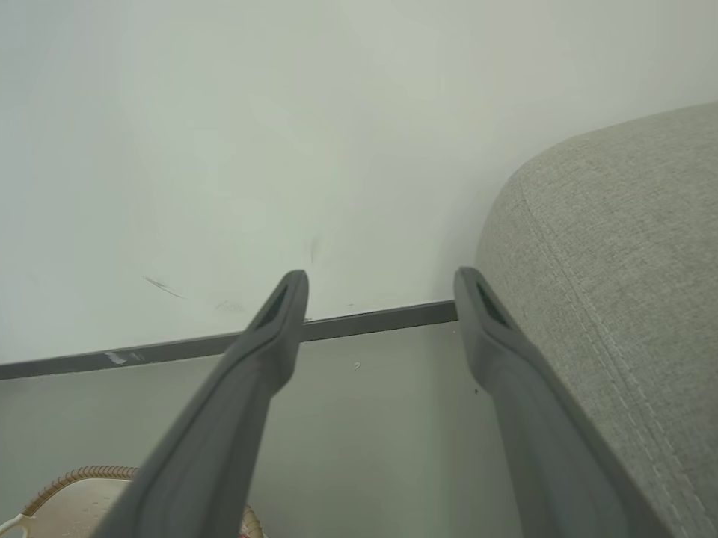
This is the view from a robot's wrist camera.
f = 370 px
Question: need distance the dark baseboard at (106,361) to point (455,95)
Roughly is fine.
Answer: Close to 748 millimetres.

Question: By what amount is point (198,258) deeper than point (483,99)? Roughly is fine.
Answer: 161 millimetres farther.

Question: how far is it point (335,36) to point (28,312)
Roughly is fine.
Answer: Straight line: 678 millimetres.

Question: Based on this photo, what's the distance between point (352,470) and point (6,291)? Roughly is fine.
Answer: Around 614 millimetres.

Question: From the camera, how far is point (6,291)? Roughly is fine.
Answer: Its depth is about 578 millimetres.

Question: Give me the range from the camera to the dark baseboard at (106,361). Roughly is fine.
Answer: Depth: 691 millimetres.

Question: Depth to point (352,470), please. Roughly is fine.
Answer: 450 millimetres from the camera.

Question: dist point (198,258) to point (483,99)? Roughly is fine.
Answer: Around 405 millimetres.

